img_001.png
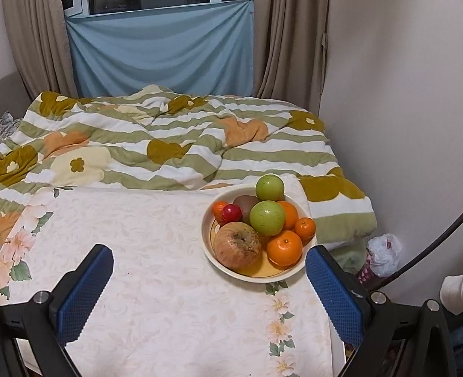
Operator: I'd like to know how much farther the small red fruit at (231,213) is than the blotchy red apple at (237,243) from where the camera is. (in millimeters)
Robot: 59
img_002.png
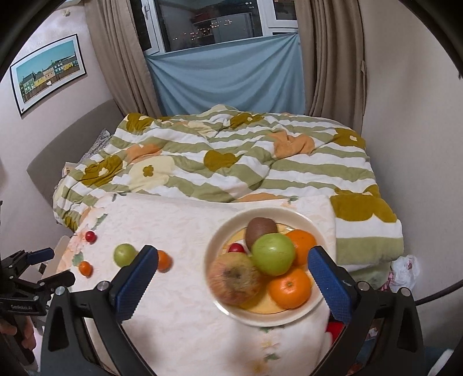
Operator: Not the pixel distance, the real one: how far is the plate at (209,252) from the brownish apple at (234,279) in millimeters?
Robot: 83
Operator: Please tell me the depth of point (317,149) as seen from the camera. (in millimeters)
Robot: 760
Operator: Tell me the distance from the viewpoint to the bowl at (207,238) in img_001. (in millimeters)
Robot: 380
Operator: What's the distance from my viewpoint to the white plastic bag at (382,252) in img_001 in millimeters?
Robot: 670
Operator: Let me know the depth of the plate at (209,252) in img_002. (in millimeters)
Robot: 274
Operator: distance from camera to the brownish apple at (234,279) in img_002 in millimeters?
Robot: 201
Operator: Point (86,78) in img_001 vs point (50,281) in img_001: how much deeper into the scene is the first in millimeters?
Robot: 1041
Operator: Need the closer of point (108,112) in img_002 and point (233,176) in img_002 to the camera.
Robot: point (233,176) in img_002
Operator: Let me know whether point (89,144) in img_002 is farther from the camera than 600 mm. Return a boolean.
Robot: True
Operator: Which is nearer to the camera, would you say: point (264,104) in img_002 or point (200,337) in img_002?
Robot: point (200,337) in img_002
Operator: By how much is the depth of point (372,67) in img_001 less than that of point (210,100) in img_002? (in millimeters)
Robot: 634
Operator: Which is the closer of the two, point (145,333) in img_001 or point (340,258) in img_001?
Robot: point (145,333) in img_001
